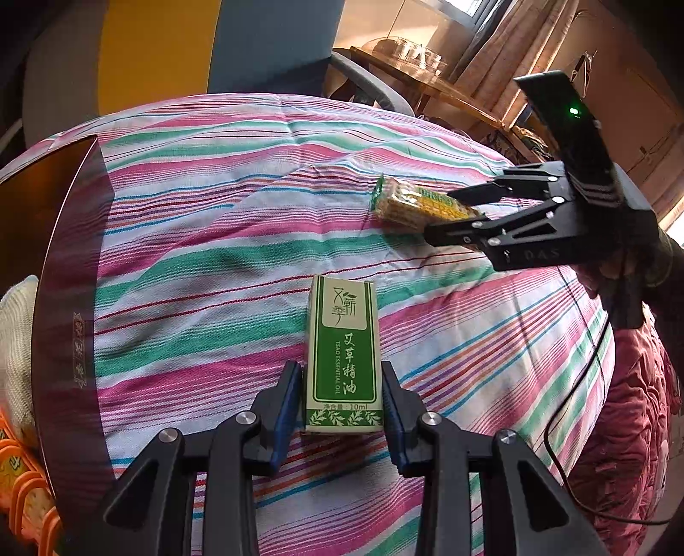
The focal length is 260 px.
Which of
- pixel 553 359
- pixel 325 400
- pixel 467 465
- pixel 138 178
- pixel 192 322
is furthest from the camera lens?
pixel 553 359

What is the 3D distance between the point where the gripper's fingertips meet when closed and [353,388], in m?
0.029

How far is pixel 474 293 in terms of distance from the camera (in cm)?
19.2

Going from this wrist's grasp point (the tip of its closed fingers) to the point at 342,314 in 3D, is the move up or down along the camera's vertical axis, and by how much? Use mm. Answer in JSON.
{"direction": "up", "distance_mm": 28}

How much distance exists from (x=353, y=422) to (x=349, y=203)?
0.161 m

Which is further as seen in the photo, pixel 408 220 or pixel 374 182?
pixel 374 182

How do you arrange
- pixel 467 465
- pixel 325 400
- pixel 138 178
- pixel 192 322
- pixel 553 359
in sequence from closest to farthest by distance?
pixel 467 465 < pixel 325 400 < pixel 192 322 < pixel 138 178 < pixel 553 359

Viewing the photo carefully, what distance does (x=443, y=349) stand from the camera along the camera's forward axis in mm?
155

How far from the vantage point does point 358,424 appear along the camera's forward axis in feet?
0.314

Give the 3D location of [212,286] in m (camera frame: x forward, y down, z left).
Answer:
(0.130, -0.007, 0.067)

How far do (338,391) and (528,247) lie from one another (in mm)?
131

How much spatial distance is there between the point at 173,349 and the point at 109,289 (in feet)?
0.190

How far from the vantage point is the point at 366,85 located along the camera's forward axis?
18.63 inches

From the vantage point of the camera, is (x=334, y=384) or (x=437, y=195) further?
(x=437, y=195)

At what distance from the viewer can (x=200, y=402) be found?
10.3 cm

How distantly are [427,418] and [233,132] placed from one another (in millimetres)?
268

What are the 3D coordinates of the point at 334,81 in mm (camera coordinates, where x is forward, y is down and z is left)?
(887, -984, 6)

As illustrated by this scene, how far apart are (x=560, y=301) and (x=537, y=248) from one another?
0.218 metres

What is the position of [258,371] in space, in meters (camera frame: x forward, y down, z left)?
(0.119, 0.035, 0.037)

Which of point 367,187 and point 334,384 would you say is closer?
point 334,384

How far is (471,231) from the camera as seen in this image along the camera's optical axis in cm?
16.3

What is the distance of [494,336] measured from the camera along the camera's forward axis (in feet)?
0.580

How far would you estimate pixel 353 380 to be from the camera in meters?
0.104

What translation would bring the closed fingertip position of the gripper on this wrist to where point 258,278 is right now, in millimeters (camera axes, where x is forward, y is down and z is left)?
(12, -47, 43)

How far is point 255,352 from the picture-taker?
0.123 m

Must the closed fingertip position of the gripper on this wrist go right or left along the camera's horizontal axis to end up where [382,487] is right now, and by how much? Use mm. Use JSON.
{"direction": "right", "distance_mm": 23}

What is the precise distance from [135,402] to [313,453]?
0.089m
